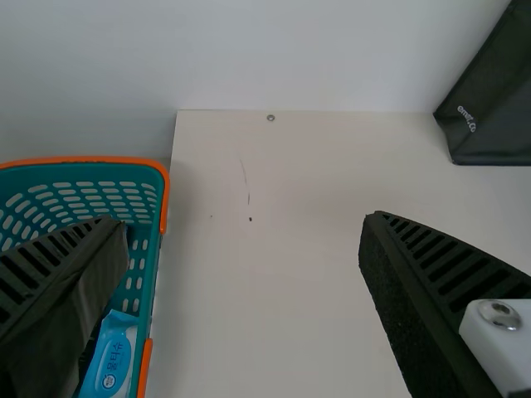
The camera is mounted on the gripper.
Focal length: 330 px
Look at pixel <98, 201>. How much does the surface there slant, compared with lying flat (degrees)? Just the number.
82
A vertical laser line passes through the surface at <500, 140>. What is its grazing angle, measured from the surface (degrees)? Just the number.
4
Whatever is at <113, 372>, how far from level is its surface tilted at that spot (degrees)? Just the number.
2
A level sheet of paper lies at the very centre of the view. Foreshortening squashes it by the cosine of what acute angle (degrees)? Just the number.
29
